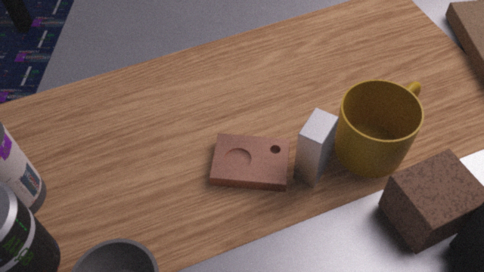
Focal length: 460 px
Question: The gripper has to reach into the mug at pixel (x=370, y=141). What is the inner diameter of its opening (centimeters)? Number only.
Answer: 7.8

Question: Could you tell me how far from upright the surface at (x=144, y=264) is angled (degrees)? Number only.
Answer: 27

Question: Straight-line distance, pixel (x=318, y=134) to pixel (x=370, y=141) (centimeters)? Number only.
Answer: 5.5

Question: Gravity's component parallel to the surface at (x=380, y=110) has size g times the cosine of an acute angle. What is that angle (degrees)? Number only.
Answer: 3

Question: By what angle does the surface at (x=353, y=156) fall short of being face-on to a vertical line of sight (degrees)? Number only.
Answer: 87

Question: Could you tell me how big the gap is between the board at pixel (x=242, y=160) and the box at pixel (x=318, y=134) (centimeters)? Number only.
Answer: 0.6

